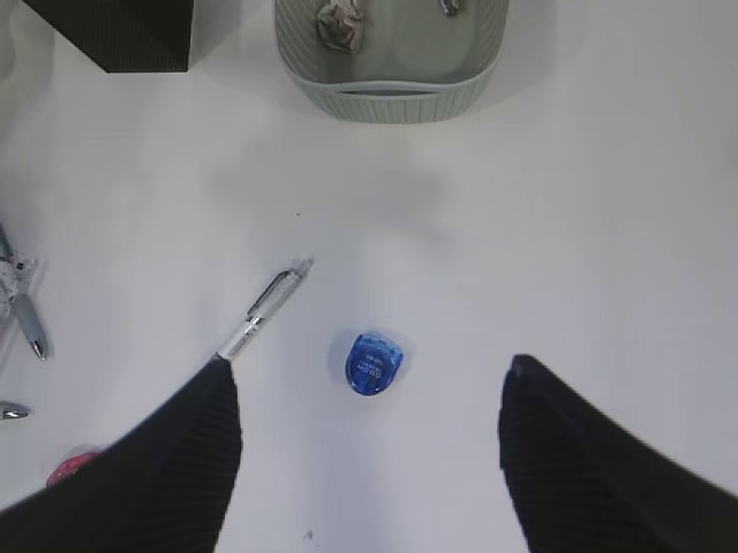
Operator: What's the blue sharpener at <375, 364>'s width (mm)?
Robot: About 37 mm
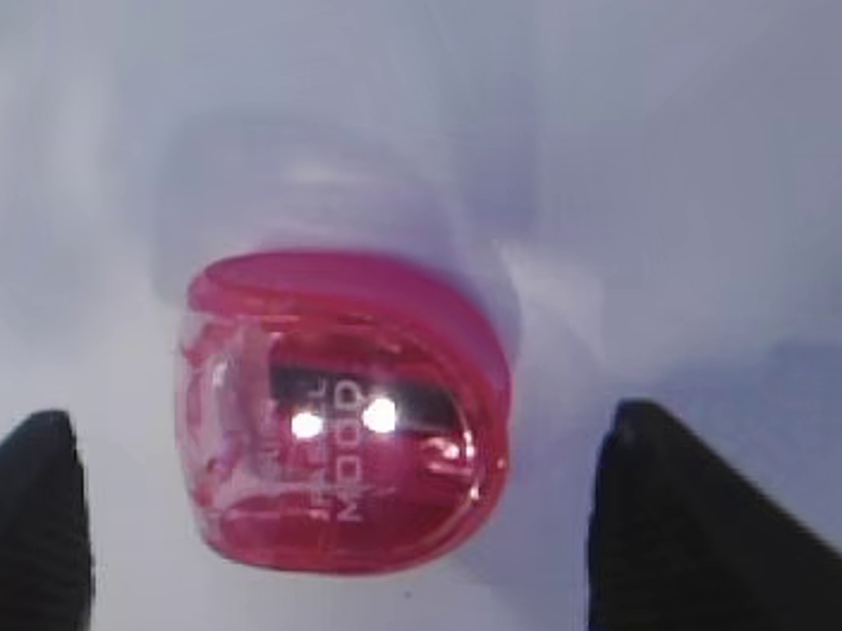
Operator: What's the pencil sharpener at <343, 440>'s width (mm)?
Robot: About 40 mm
